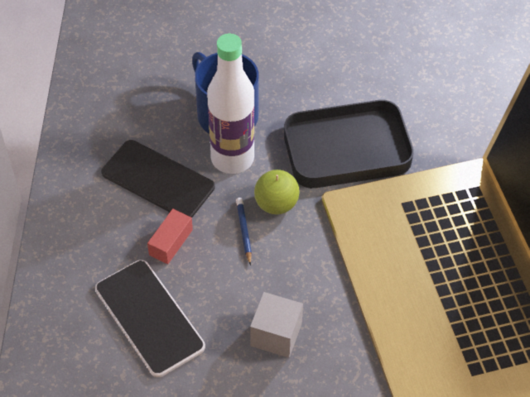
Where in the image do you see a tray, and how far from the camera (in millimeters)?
(348, 144), 1574 millimeters

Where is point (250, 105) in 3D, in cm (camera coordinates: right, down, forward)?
(-1.9, -12.0, 144.9)

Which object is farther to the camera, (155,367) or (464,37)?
(464,37)

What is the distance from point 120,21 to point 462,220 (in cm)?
60.7

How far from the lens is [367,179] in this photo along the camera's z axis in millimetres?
1542

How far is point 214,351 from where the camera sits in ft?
4.57

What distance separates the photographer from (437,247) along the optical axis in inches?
57.69

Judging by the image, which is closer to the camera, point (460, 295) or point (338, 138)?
point (460, 295)

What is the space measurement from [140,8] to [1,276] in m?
0.67

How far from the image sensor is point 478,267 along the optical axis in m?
1.45

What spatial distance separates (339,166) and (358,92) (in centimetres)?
14.0

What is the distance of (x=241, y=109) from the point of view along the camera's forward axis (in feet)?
4.72

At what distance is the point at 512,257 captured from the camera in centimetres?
145.9

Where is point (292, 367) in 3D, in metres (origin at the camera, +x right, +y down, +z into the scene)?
(0.034, 0.207, 1.380)

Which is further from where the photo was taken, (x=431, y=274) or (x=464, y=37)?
(x=464, y=37)

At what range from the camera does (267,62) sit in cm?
166.4

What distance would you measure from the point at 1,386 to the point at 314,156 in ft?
1.71

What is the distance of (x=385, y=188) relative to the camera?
59.85 inches

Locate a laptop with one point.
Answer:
(446, 267)
